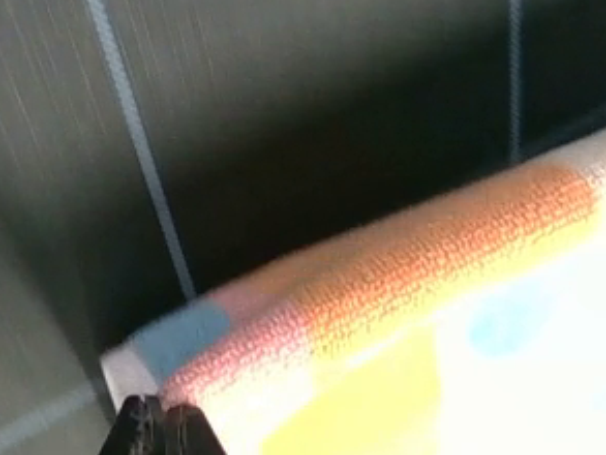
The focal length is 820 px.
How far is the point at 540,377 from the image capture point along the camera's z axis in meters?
0.272

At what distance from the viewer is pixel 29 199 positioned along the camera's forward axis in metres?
0.166

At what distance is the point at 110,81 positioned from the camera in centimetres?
16.6

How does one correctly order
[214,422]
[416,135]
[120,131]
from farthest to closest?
1. [416,135]
2. [120,131]
3. [214,422]

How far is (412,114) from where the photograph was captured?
0.217 metres

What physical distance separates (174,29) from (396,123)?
6.8 centimetres

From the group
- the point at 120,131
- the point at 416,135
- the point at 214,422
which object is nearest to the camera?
the point at 214,422

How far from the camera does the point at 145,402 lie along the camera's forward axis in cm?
13.8

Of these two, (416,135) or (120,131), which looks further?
(416,135)

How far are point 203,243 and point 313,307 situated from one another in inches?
1.95

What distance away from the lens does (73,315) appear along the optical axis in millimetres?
183

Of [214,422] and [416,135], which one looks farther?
[416,135]

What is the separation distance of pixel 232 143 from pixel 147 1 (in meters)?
0.039

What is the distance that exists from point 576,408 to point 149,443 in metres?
0.216

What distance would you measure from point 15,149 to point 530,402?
0.192 meters

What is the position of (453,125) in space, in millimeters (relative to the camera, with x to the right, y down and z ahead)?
(39, -26, 227)

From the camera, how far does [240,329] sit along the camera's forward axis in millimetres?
152

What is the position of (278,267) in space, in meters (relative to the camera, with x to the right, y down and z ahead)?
(-0.005, 0.008, 0.169)

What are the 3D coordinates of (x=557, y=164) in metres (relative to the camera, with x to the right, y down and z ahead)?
(0.052, -0.012, 0.179)

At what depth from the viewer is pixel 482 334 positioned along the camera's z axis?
0.805 feet

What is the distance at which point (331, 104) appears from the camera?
20.1cm

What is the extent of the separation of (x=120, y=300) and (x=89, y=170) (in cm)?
3.5
